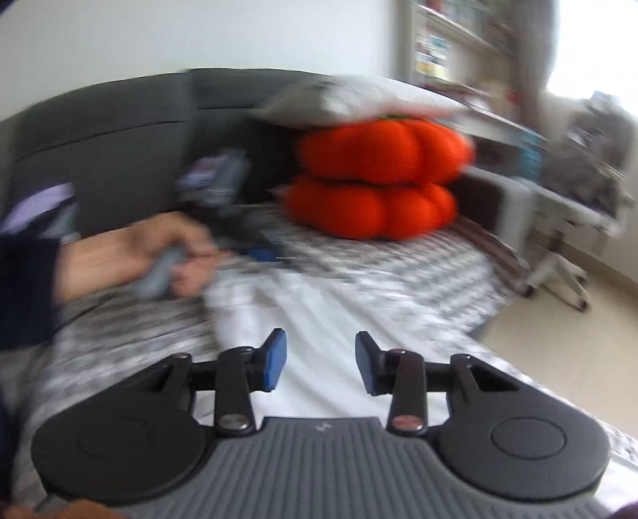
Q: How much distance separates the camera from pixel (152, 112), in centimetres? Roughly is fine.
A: 61 cm or so.
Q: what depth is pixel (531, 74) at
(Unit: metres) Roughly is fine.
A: 1.23 m from the camera.
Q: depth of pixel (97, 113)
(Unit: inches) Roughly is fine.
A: 21 in.
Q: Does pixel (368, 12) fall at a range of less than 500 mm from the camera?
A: No
